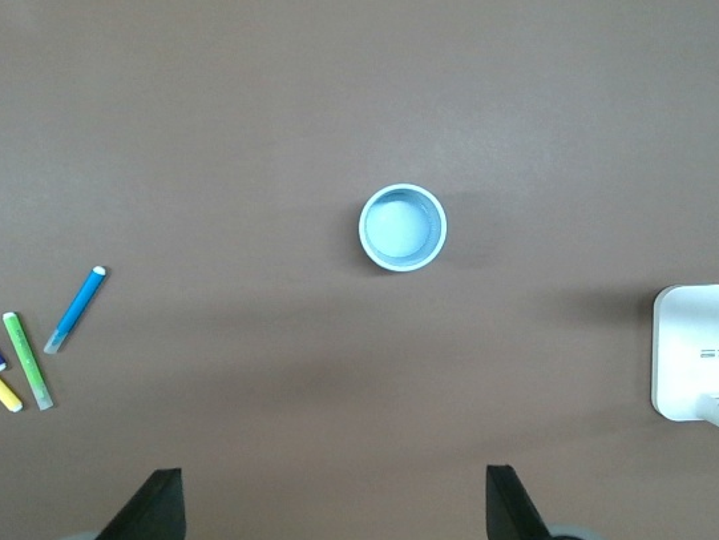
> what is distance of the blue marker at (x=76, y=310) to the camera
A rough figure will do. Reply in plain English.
The estimated depth of the blue marker at (x=76, y=310) from the camera is 0.65 m.
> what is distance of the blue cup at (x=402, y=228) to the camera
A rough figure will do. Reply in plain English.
The estimated depth of the blue cup at (x=402, y=228) from the camera is 0.61 m.
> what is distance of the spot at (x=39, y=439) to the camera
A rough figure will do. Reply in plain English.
The estimated depth of the spot at (x=39, y=439) from the camera is 0.69 m.
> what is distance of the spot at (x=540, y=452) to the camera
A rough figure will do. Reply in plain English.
The estimated depth of the spot at (x=540, y=452) from the camera is 0.64 m.
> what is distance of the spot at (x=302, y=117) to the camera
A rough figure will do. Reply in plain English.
The estimated depth of the spot at (x=302, y=117) from the camera is 0.62 m.
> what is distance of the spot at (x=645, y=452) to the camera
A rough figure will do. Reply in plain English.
The estimated depth of the spot at (x=645, y=452) from the camera is 0.63 m.
